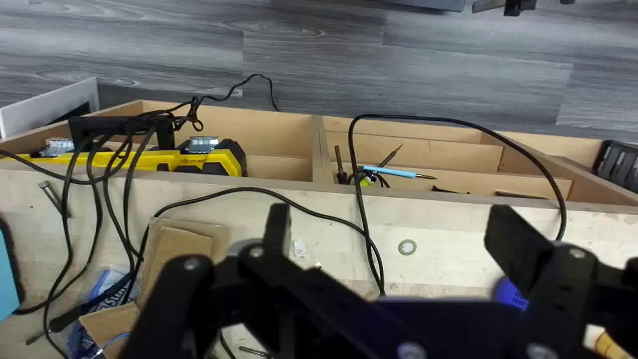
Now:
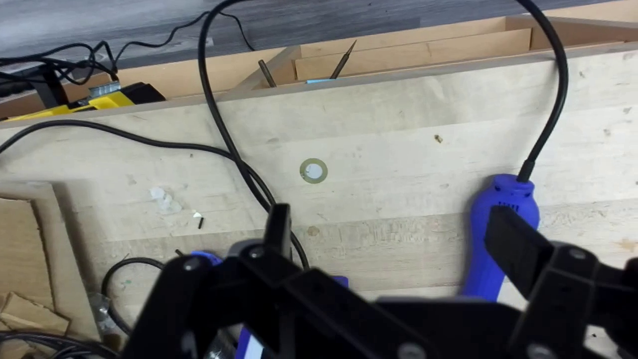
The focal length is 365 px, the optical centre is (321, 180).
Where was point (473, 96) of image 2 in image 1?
hidden
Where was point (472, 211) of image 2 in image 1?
[500, 288]
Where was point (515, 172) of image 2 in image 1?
hidden
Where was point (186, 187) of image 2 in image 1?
[317, 244]
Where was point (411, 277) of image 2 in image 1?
hidden
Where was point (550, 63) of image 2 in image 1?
[557, 210]
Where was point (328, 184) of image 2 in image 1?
[413, 257]
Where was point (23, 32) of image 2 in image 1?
[60, 44]
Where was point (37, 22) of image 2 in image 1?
[78, 39]
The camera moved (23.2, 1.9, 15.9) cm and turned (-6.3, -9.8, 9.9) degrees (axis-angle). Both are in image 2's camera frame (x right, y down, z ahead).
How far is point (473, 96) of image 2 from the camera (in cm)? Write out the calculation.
Same point in image 1: hidden, so can't triangulate
Estimated depth ≈ 31.2 cm
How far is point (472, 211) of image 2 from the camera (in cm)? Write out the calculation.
Same point in image 1: (500, 288)
Lens distortion: small
Corrected for the turn = (500, 288) rotated by (6.3, 9.8, -9.9) degrees = (594, 215)
Shift in x = 594 - 472 = 122 px
Pixels from centre = 594 - 321 = 273 px
Depth = (focal length × move right - pixels from centre × move ahead) / shift = (365 × 23.2 - 273 × 15.9) / 122 = (8468 - 4340.7) / 122 = 4127.3 / 122 = 33.8 cm
